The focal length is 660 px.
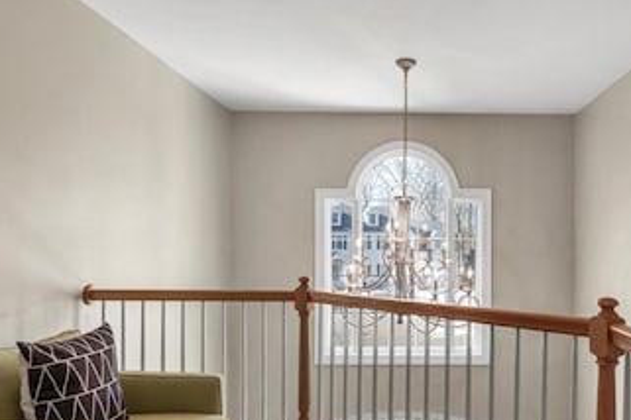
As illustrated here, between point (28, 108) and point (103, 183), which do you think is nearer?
point (28, 108)

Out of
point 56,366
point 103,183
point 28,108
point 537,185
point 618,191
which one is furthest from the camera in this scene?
point 537,185

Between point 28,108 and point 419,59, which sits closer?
point 28,108

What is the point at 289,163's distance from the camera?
6338 mm

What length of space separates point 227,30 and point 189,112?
1386 millimetres

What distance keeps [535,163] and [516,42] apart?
2.33 meters

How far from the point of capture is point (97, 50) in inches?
154

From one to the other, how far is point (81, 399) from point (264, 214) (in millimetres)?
3893

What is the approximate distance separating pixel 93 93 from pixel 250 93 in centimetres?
189

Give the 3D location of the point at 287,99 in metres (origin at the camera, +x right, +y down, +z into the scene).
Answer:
(-0.20, -0.92, 5.75)

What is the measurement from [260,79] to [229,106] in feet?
3.70

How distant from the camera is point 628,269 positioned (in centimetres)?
449

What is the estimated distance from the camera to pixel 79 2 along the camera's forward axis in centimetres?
371

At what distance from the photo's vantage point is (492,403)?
2.26 meters

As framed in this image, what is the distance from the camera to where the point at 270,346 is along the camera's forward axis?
245 inches

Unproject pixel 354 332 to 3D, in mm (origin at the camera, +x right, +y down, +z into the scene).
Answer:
(383, 1161, 6202)

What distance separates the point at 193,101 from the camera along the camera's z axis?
5.42 metres

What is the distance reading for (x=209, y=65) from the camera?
4.83m

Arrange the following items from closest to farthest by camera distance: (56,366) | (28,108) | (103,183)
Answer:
(56,366)
(28,108)
(103,183)

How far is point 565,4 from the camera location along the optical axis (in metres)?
3.36

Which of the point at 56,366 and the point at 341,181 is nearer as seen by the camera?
the point at 56,366

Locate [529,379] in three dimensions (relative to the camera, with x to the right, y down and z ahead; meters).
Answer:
(1.97, 1.56, 5.81)

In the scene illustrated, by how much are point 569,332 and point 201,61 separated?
3.49m
